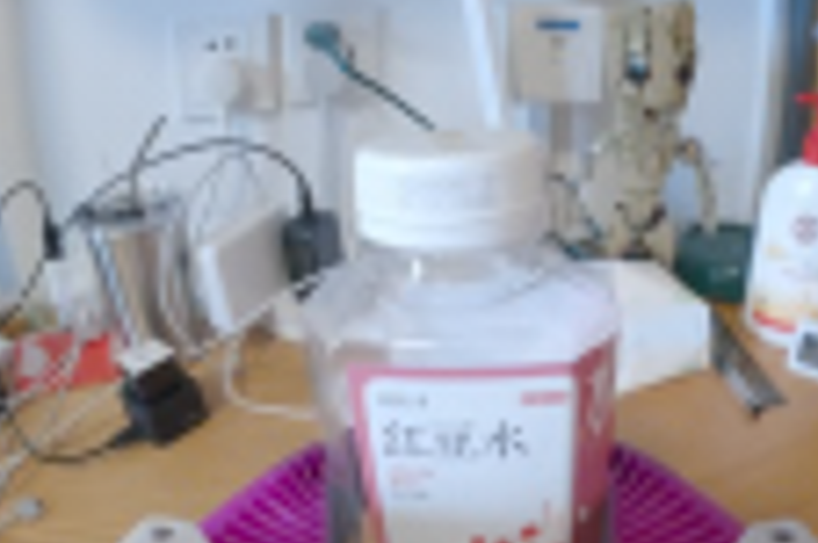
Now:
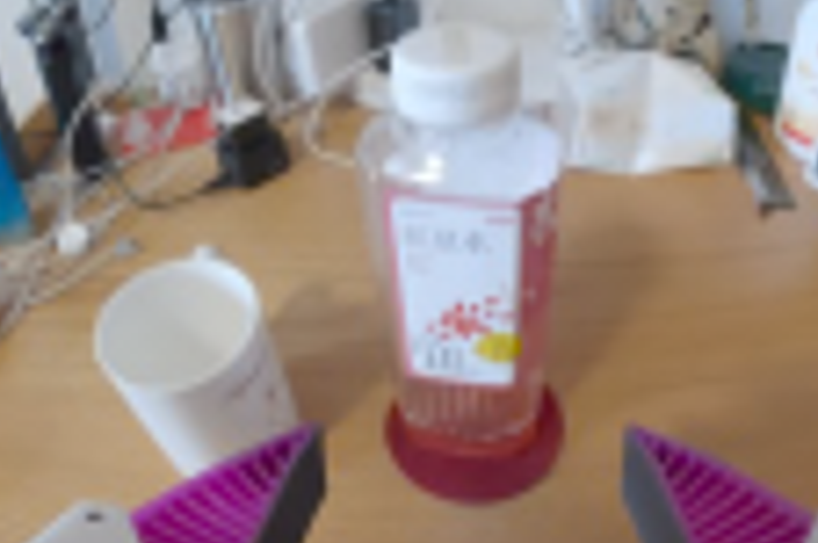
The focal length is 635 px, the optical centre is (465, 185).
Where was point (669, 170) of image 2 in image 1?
[642, 388]
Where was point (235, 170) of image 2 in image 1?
[144, 422]
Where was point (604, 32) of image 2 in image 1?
[544, 238]
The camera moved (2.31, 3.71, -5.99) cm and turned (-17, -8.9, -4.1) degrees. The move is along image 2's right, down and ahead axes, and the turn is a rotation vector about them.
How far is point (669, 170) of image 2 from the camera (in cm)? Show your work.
Match in image 1: (642, 388)
Lens distortion: too large to triangulate
Estimated depth ≈ 46.2 cm
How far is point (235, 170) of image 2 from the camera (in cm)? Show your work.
Match in image 1: (144, 422)
Lens distortion: too large to triangulate
Estimated depth ≈ 44.8 cm
